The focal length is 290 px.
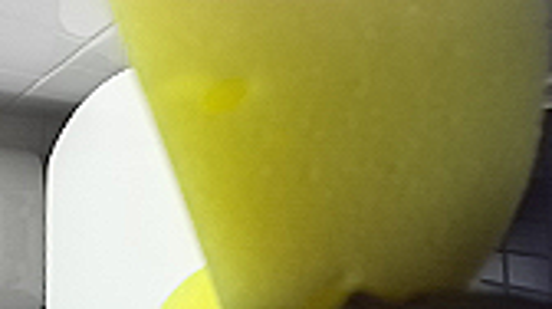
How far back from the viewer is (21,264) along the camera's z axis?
468 millimetres

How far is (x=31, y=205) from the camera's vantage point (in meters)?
0.49

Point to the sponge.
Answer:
[330, 149]

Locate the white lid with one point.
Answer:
[106, 212]

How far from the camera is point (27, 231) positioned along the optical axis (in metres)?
0.48

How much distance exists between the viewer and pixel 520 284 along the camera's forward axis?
41.4 cm
